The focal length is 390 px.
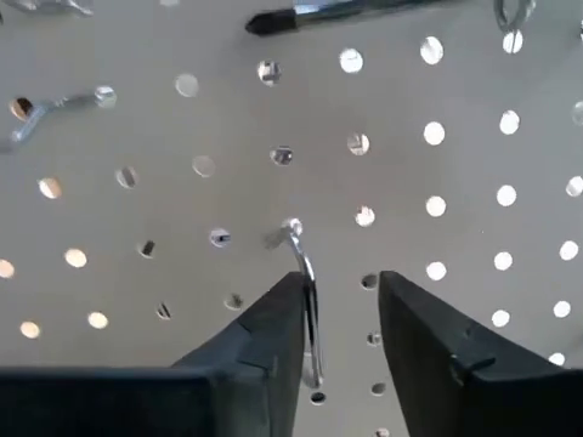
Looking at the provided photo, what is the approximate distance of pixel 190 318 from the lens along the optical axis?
148 mm

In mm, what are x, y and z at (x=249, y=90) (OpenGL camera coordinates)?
(-13, 41, -126)

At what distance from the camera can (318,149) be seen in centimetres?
13.3

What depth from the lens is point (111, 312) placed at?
0.479 ft

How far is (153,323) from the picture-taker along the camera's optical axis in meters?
0.148

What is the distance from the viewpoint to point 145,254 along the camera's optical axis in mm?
141

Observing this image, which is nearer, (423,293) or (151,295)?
(423,293)

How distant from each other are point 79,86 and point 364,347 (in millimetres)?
136

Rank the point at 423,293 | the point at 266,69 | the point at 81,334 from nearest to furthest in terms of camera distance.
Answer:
the point at 423,293 → the point at 266,69 → the point at 81,334

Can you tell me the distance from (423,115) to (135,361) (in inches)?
5.43

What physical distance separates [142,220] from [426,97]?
0.105 m

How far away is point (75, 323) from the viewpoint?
0.481ft

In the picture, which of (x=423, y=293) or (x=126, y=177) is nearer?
(x=423, y=293)

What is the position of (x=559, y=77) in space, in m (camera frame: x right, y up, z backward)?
(0.091, 0.048, -0.129)

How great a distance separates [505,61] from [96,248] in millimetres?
153

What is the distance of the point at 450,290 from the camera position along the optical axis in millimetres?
150

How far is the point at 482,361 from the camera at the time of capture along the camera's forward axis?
5.9cm
